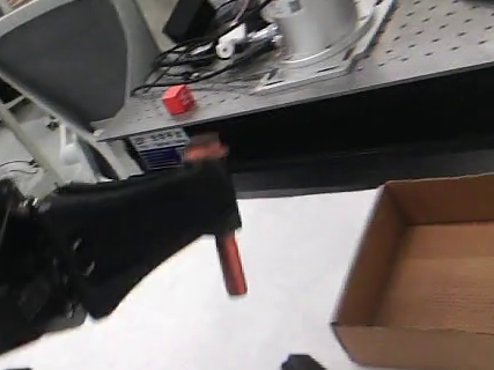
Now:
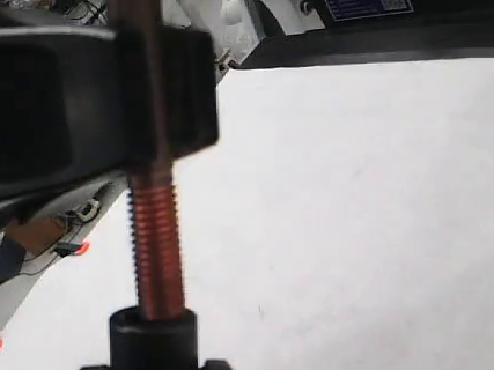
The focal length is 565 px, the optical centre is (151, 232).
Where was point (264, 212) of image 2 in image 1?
hidden
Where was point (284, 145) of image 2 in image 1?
hidden
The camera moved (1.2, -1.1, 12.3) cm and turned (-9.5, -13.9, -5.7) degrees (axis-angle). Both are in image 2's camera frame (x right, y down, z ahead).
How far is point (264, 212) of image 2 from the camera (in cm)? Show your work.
Same point in image 1: hidden, so can't triangulate
Depth by eye ~ 56.6 cm
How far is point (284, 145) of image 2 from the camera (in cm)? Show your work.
Same point in image 1: hidden, so can't triangulate
Depth by eye ~ 62.7 cm
